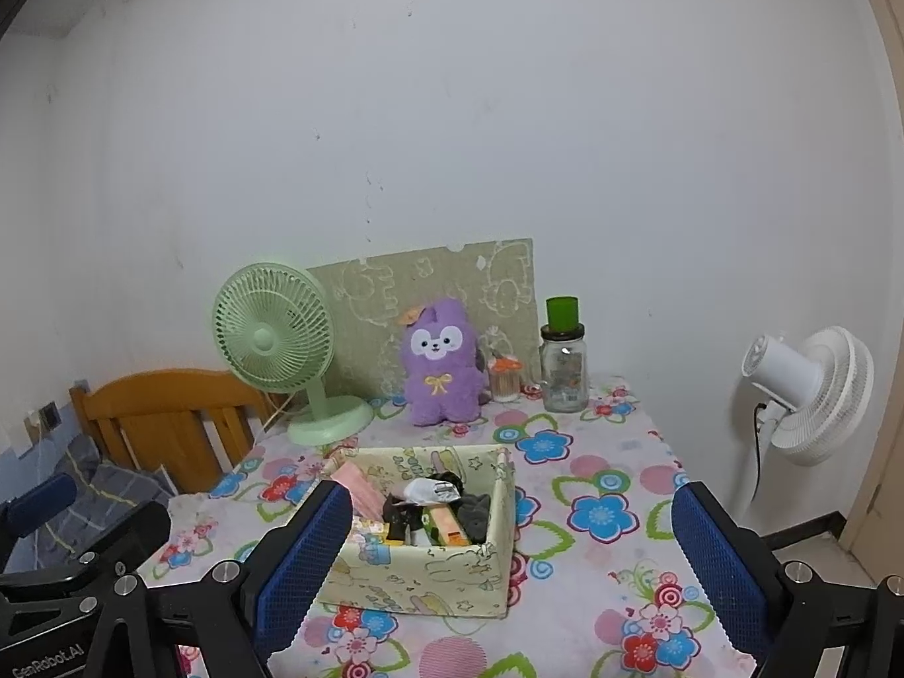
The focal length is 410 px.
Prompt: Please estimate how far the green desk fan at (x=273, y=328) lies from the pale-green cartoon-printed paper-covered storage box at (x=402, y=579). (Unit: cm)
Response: Roughly 41.5 centimetres.

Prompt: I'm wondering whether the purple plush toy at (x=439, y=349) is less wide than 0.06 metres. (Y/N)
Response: N

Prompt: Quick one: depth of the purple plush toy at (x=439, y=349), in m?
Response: 0.677 metres from the camera.

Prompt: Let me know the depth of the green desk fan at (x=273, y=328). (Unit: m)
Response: Roughly 0.522 metres.

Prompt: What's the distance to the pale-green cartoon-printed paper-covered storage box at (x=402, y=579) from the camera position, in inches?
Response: 11.6 inches from the camera.

